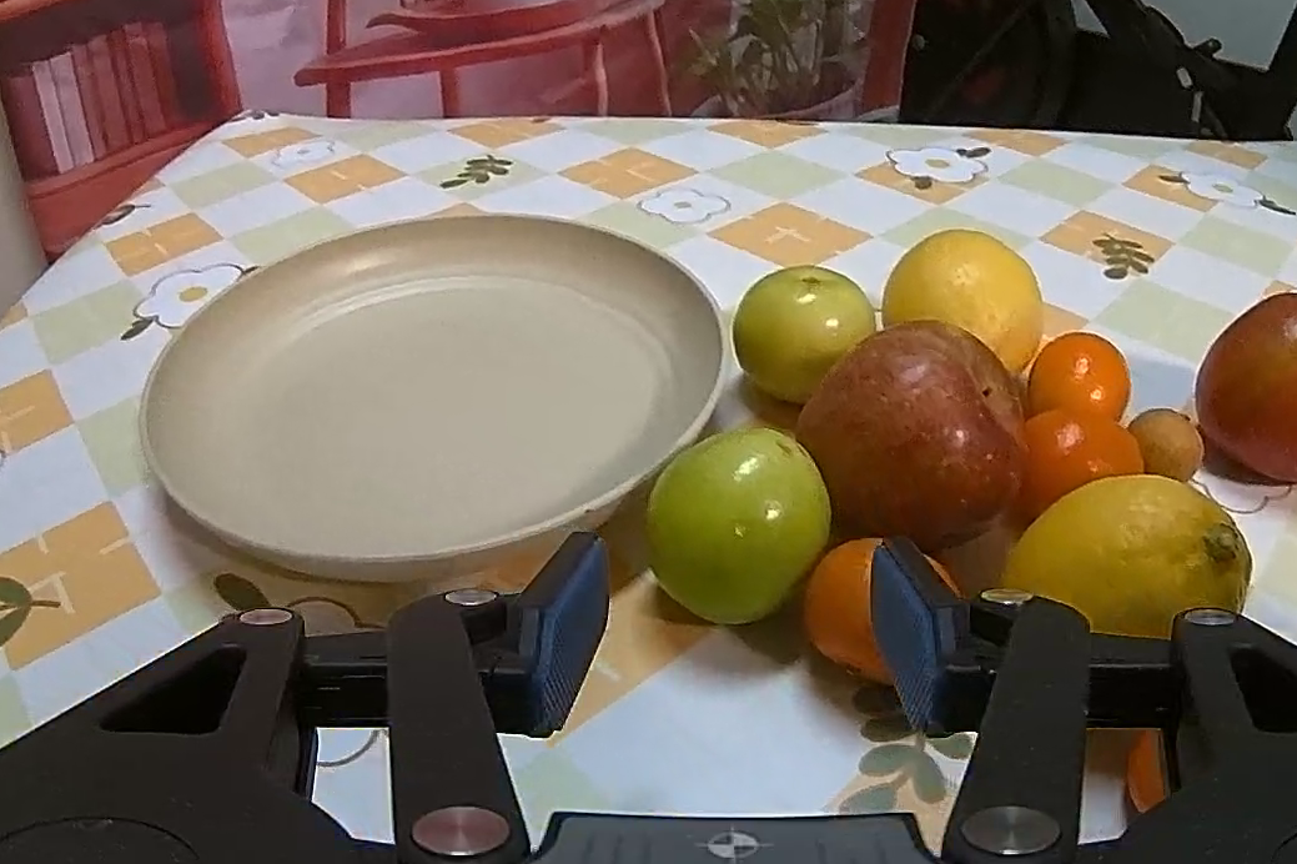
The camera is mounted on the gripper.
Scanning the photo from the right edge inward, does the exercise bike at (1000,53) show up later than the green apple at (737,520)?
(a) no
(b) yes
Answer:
(a)
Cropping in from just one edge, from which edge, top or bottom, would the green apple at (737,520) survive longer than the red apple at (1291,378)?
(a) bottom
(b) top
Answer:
(b)
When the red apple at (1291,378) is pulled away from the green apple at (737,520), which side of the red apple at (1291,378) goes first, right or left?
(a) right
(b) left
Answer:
(a)
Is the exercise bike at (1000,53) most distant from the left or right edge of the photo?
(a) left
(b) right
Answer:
(a)
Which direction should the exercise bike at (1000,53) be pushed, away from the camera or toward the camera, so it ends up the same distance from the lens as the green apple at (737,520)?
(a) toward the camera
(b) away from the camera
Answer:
(a)
